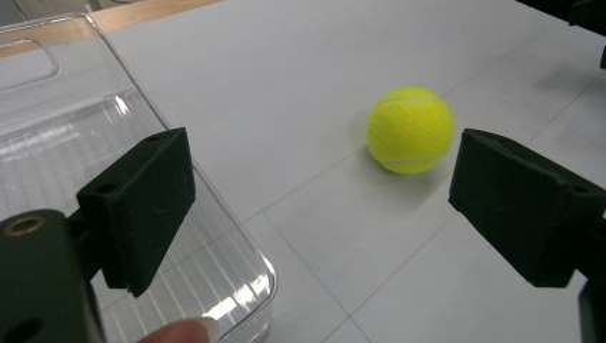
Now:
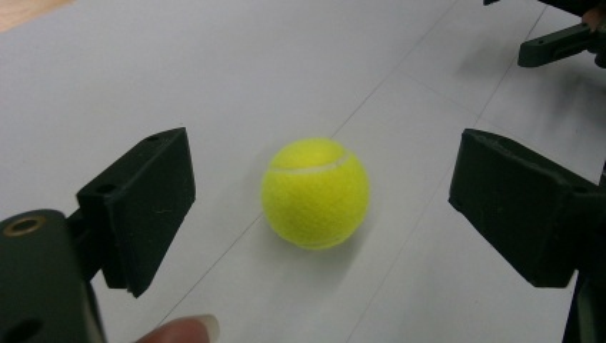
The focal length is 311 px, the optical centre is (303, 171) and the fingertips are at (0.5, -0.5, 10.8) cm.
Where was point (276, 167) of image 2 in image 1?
[385, 100]
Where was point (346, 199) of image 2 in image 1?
[440, 124]
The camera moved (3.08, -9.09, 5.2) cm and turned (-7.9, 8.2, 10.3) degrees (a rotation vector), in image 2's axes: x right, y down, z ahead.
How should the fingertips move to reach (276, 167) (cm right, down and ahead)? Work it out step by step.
Match in image 1: (385, 100)
Lens distortion: small
Without the rotation = (385, 100) rotated by (7.9, -8.2, -10.3) degrees = (324, 46)
Disparity in y = 46 − 167 = -121 px
Pixels from centre = 46 − 171 = -125 px
Depth = (focal length × move down − pixels from centre × move ahead) / disparity = (311 × (-9.09) − (-125) × 5.2) / (-121) = (-2826.99 − (-650)) / (-121) = -2176.99 / (-121) = 18.0 cm
Right of the camera = (x − centre x) × depth / focal length = (276 − 303) × 18.0 / 311 = -1.6 cm
Down from the camera = (y − centre y) × depth / focal length = (167 − 171) × 18.0 / 311 = -0.2 cm
Offset = (right, down, depth) − fingertips = (-1.6, -0.2, 18.0) − (0.5, -0.5, 10.8) = (-2.1, 0.3, 7.2) cm
Between the fingers? no
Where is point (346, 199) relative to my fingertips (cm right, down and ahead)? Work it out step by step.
Match in image 1: (440, 124)
Lens distortion: small
Without the rotation = (440, 124) rotated by (7.9, -8.2, -10.3) degrees = (380, 63)
Disparity in y = 63 − 199 = -136 px
Pixels from centre = 63 − 171 = -108 px
Depth = (focal length × move down − pixels from centre × move ahead) / disparity = (311 × (-9.09) − (-108) × 5.2) / (-136) = (-2826.99 − (-561.6)) / (-136) = -2265.39 / (-136) = 16.7 cm
Right of the camera = (x − centre x) × depth / focal length = (346 − 303) × 16.7 / 311 = 2.3 cm
Down from the camera = (y − centre y) × depth / focal length = (199 − 171) × 16.7 / 311 = 1.5 cm
Offset = (right, down, depth) − fingertips = (2.3, 1.5, 16.7) − (0.5, -0.5, 10.8) = (1.8, 2.0, 5.9) cm
Between the fingers? no
